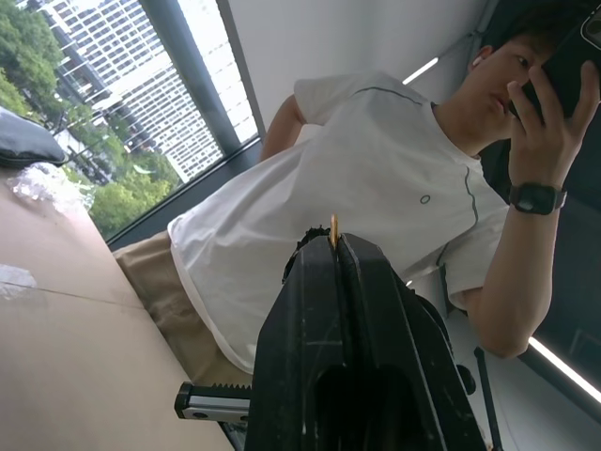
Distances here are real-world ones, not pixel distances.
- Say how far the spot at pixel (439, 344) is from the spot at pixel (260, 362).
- 3.1 centimeters
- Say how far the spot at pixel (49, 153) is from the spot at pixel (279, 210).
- 43.0 centimeters
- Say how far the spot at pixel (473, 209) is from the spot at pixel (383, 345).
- 72.6 centimeters
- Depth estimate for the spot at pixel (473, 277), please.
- 66.3 centimeters
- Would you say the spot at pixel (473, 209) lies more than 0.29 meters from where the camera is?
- Yep
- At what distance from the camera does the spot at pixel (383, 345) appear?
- 6.0 centimeters
